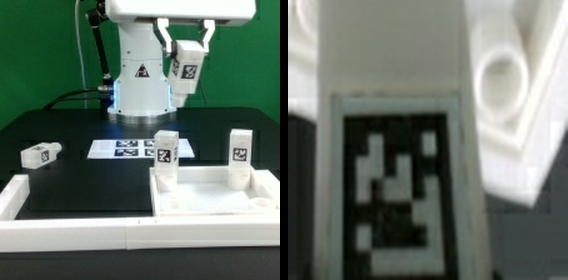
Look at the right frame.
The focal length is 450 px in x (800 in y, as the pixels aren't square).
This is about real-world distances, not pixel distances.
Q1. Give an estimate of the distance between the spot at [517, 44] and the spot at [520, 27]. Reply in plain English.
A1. That's roughly 23mm.

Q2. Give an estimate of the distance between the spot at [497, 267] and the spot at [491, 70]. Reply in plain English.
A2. That's roughly 135mm.

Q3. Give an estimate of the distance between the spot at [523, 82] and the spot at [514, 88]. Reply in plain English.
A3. That's roughly 6mm.

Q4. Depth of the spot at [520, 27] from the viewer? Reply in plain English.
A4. Roughly 309mm from the viewpoint.

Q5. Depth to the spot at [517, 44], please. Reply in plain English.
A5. That's 288mm.

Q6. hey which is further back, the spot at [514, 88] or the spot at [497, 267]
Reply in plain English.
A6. the spot at [497, 267]

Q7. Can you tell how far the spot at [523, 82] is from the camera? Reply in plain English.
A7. I'd say 288mm.

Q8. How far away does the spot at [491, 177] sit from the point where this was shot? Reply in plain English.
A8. The camera is 319mm from the spot at [491, 177].

